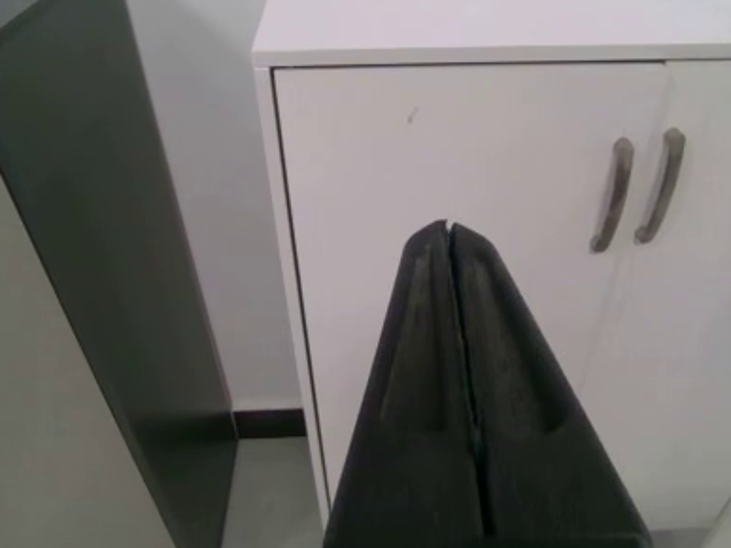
**Question:** Roughly how far is the point at (344,416) from the point at (257,480) in the actual scene (mm)? A rough figure will do. Just the number.
**Answer:** 496

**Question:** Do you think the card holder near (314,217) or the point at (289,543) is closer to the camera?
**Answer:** no card holder in this image

**Question:** At what distance from the camera does the handles near (663,188) appear (mm)? A rough figure will do. Just the number.
**Answer:** 436

